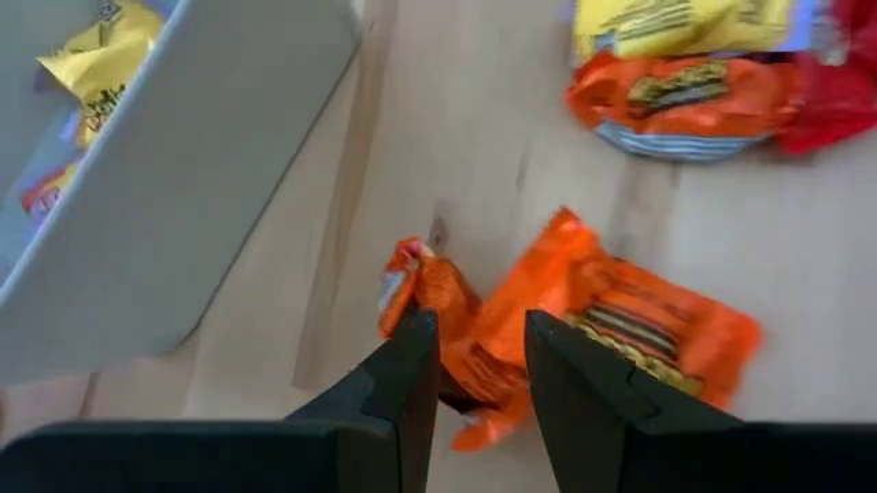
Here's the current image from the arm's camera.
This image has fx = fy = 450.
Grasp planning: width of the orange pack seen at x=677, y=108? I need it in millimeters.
Approximately 33 mm
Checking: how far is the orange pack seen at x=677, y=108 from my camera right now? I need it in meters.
Approximately 0.150 m
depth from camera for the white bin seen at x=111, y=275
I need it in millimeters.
Approximately 130 mm
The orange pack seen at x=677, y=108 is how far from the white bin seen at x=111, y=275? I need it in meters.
Approximately 0.188 m
